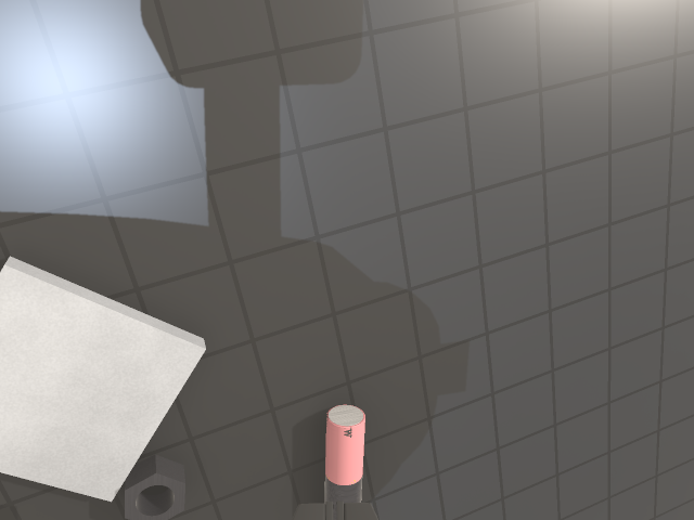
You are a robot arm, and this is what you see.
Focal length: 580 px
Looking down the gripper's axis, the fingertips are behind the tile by 4 cm.
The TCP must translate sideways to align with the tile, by 8 cm left.
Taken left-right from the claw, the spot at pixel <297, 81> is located 1 cm left.
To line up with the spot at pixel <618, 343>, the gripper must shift right.
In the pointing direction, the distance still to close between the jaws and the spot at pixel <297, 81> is 6 cm.
